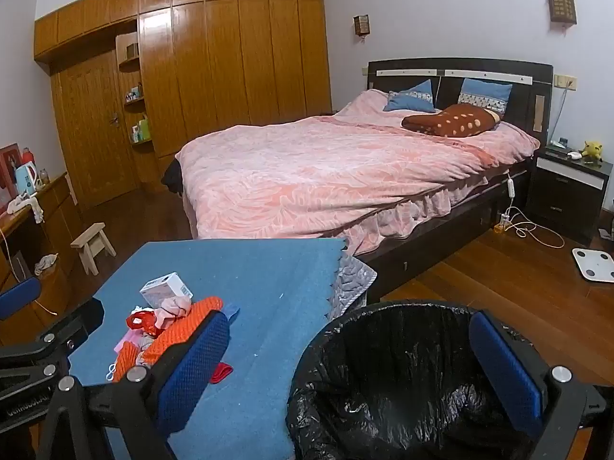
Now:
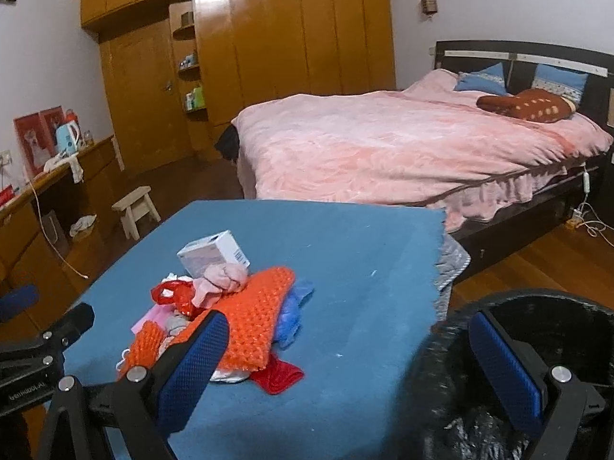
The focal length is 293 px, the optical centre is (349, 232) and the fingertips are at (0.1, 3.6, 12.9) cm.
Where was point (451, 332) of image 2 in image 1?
[326, 335]
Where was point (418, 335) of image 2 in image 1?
[310, 338]
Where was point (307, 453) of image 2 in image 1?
[233, 420]
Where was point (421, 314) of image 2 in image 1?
[315, 323]
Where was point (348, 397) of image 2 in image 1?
[262, 382]
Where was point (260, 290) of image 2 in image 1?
[199, 313]
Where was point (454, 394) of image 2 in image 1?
[325, 376]
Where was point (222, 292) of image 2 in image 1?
[175, 317]
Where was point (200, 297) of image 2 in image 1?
[160, 321]
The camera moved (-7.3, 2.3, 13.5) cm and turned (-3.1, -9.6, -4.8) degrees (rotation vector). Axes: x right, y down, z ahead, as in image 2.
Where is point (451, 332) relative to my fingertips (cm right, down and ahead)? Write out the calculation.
Match in image 1: (326, 335)
Lens distortion: too large to triangulate
Depth ≈ 26.1 cm
Right of the camera ≈ 9.9 cm
Down from the camera ≈ 9.7 cm
From the fingertips = (right, down, depth) - fingertips = (9.9, 9.7, 26.1) - (0.1, 3.6, 12.9) = (9.8, 6.1, 13.2) cm
Would the fingertips close on that exact spot? no
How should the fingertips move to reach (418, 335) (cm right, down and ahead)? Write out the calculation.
Match in image 1: (310, 338)
Lens distortion: too large to triangulate
Depth ≈ 30.3 cm
Right of the camera ≈ 7.6 cm
Down from the camera ≈ 11.3 cm
From the fingertips = (right, down, depth) - fingertips = (7.6, 11.3, 30.3) - (0.1, 3.6, 12.9) = (7.5, 7.7, 17.4) cm
Would the fingertips close on that exact spot? no
